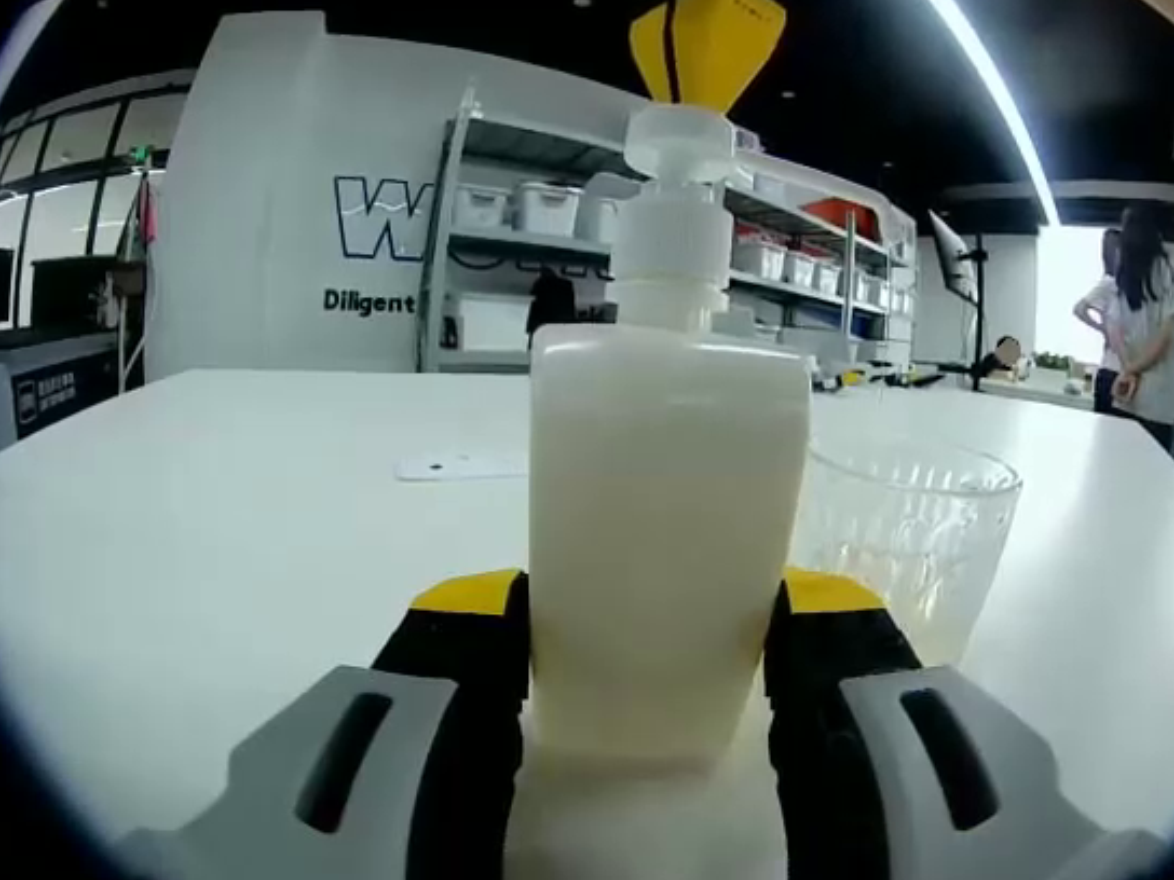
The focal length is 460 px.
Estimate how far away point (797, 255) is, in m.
3.029
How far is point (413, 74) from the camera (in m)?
1.984
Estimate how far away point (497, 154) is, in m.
2.229
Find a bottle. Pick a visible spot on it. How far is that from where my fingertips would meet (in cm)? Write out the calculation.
Where the fingertips would meet: pixel (633, 551), depth: about 12.4 cm
Bottle: pixel (667, 428), depth: about 8.2 cm
Ahead = object depth - fingertip depth = 8.2 - 12.4 = -4.2 cm
Right of the fingertips: about 0.7 cm
Down from the fingertips: about -4.1 cm
Straight-line distance = sqrt(ahead^2 + right^2 + down^2) = sqrt((-4.2)^2 + 0.7^2 + (-4.1)^2) = 5.9 cm
